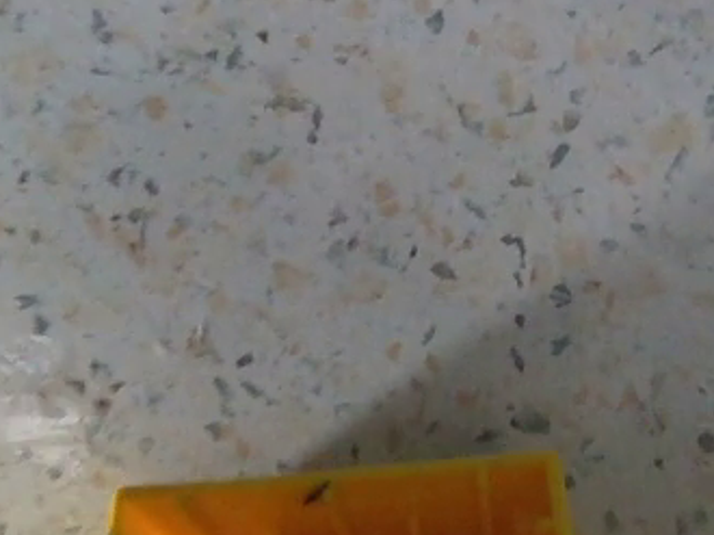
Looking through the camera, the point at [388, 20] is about 101 mm away.
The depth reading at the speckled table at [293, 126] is 103 mm.
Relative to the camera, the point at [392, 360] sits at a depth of 102 mm.
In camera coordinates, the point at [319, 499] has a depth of 87 mm.
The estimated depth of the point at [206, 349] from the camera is 105 mm.
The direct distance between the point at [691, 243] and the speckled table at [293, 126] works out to 48 mm.
